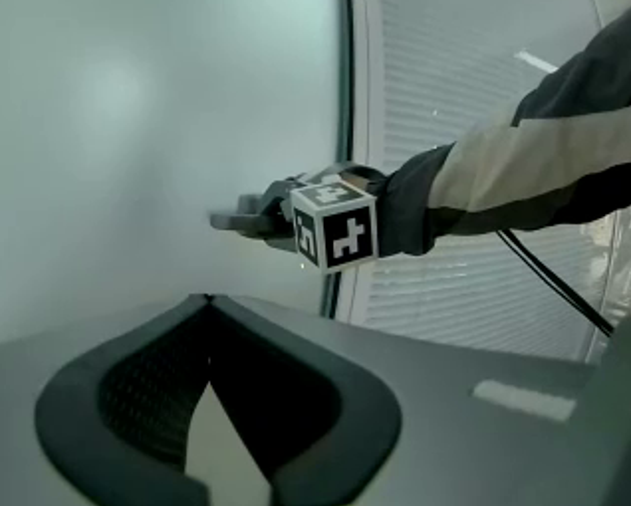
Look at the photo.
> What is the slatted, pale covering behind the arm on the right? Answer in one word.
Blinds
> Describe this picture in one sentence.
A dark gripper points across a smooth grey surface, while an arm in a dark sleeve with a pale band reaches in from the right with a black-and-white patterned cube at its wrist, in front of a pale panel and window blinds.
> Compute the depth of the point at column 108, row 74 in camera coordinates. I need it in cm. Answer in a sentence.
The distance between the lens and the point at column 108, row 74 is 31.3 cm.
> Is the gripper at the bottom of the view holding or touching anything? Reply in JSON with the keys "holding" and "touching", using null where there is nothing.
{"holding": null, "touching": null}
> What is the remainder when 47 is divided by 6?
The remainder is 5, because 6 times 7 is 42 and 47 minus 42 is 5.
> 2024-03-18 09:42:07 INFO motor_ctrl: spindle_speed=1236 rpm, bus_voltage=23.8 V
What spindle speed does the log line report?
The log line reports a spindle speed of 1236 rpm.
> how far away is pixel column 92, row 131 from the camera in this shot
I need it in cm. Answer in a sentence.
Relative to the camera, pixel column 92, row 131 sits at a depth of 32.9 cm.
